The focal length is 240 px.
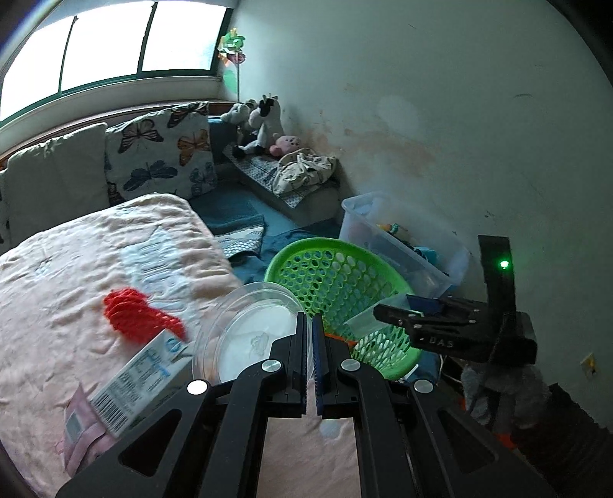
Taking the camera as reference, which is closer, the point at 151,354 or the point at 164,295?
the point at 151,354

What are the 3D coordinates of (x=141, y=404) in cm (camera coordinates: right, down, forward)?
(-12.2, 10.8, 12.0)

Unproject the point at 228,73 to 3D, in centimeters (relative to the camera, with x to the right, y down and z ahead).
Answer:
(-50.3, -123.1, 112.8)

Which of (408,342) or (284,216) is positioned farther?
(284,216)

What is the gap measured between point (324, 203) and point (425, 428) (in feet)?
3.349

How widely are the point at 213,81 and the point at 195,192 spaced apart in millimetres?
1182

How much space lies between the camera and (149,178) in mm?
832

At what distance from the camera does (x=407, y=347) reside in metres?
0.332

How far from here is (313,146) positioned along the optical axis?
1095 millimetres

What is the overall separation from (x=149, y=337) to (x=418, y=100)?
1016 mm

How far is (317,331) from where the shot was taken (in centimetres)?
10.5

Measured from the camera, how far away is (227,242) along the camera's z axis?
2.695 feet

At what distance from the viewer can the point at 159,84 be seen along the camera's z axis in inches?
43.51

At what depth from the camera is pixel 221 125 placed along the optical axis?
1096 millimetres

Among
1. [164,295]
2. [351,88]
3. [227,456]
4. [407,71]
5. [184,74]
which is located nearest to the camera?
[227,456]

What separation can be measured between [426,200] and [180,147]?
3.592ft

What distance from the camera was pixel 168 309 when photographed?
256 mm

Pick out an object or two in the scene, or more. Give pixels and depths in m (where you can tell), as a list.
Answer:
- red net (134, 314)
- pink bedspread (77, 268)
- pink packet (81, 437)
- drink carton (142, 379): 0.135 m
- clear round lid (253, 330)
- tub (362, 324): 0.263 m
